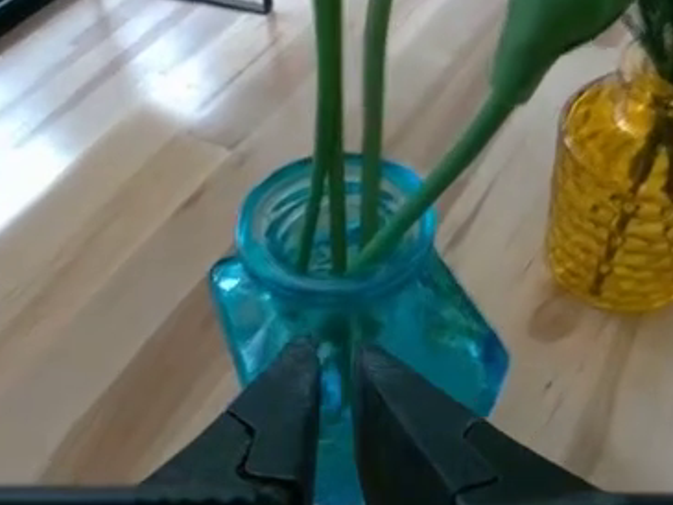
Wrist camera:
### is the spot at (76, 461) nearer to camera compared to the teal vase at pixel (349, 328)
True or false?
False

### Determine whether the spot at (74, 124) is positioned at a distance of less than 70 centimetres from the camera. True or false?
True

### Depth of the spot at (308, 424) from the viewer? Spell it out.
Eight centimetres

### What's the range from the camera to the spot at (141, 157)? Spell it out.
Thirty-six centimetres

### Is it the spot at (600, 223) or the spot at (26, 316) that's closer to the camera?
The spot at (600, 223)

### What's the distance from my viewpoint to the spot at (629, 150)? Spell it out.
Twenty-two centimetres

